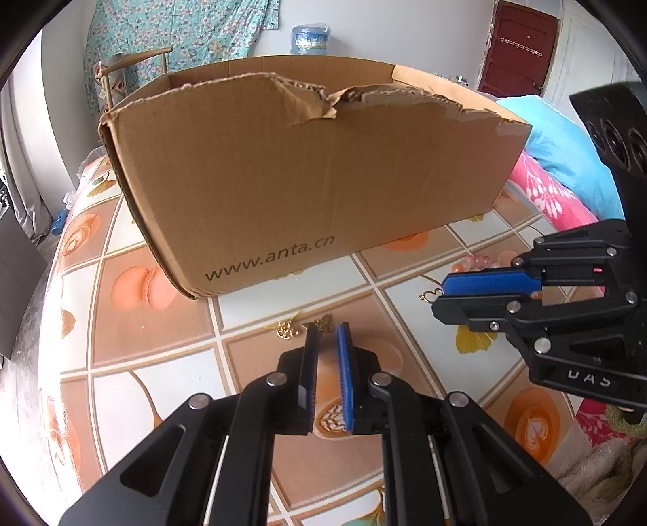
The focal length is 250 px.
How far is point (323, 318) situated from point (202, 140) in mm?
106

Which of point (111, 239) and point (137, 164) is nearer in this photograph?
point (137, 164)

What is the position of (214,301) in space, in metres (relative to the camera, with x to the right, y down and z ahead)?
(-0.064, 0.017, 0.137)

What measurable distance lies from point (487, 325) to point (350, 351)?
0.066 metres

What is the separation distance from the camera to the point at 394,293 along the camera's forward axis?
15.1 centimetres

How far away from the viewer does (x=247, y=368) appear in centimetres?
11.5

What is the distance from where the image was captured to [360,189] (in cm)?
11.9

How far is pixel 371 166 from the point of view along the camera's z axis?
0.109 meters

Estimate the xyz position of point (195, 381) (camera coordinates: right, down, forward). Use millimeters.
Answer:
(-66, 56, 107)

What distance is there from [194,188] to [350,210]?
79 mm

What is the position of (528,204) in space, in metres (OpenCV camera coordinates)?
(0.290, -0.097, 0.255)

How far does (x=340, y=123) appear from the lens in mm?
83

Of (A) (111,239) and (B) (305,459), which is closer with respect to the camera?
(B) (305,459)

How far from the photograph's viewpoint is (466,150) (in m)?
0.123

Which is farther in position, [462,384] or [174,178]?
[462,384]

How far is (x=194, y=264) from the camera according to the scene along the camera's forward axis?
109 mm

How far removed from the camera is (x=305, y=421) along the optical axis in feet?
0.222

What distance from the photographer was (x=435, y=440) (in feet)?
0.200

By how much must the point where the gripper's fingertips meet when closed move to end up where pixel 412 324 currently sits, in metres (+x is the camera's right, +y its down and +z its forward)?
(0.053, -0.005, 0.008)

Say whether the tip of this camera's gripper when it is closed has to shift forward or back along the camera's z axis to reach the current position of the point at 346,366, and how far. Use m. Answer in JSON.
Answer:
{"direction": "back", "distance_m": 0.042}

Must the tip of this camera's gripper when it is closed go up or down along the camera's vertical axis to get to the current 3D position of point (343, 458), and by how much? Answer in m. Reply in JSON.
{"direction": "down", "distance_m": 0.051}

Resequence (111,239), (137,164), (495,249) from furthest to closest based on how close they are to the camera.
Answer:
(495,249) > (111,239) > (137,164)

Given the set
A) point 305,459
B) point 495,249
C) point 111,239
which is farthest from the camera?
point 495,249

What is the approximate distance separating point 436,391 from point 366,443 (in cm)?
4.7

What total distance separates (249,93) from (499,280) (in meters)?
0.137

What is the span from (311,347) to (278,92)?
0.319 ft

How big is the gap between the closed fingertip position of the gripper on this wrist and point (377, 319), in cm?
3.3
